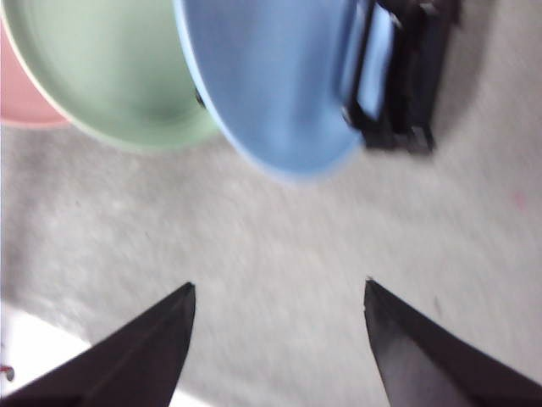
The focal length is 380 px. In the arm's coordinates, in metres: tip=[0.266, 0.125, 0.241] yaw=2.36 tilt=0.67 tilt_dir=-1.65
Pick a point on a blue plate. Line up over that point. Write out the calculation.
Blue plate: pixel (272, 63)
Going straight down, the gripper lands at: (394, 268)
Error right in the image ≈ -0.057 m
Error up in the image ≈ 0.135 m
Image right, in the arm's axes = (cos(yaw), sin(yaw)) = (cos(2.36), sin(2.36)) = (-0.710, 0.704)
Image up, in the arm's axes = (-sin(yaw), cos(yaw)) = (-0.704, -0.710)
Move = error right * image right + error up * image up = -0.057 * (-0.710, 0.704) + 0.135 * (-0.704, -0.710) = (-0.055, -0.136) m
Target = tip + move = (0.266, 0.125) + (-0.055, -0.136) = (0.211, -0.011) m
Length of the move = sqrt((-0.055)^2 + (-0.136)^2) = 0.147 m
Lined up before moving (within 0.02 m)? 0.147 >= 0.02, so no
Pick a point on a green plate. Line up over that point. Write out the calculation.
Green plate: pixel (104, 59)
Going straight down, the gripper lands at: (394, 268)
Error right in the image ≈ -0.197 m
Error up in the image ≈ 0.160 m
Image right, in the arm's axes = (cos(yaw), sin(yaw)) = (cos(2.36), sin(2.36)) = (-0.710, 0.704)
Image up, in the arm's axes = (-sin(yaw), cos(yaw)) = (-0.704, -0.710)
Move = error right * image right + error up * image up = -0.197 * (-0.710, 0.704) + 0.160 * (-0.704, -0.710) = (0.027, -0.252) m
Target = tip + move = (0.266, 0.125) + (0.027, -0.252) = (0.293, -0.127) m
Length of the move = sqrt(0.027^2 + (-0.252)^2) = 0.253 m
Lined up before moving (within 0.02 m)? 0.253 >= 0.02, so no
